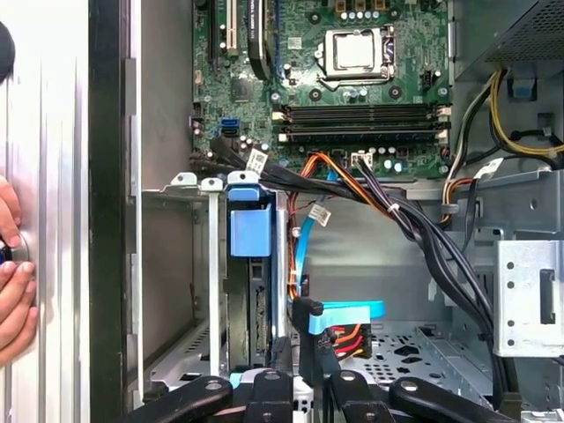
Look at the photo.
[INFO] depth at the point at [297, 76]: 0.334 m
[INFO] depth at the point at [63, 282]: 0.375 m
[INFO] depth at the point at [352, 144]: 0.324 m
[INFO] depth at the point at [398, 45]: 0.326 m
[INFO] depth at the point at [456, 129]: 0.326 m
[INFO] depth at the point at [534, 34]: 0.248 m
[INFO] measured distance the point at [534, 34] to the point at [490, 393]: 0.249 m
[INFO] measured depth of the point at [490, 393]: 0.218 m
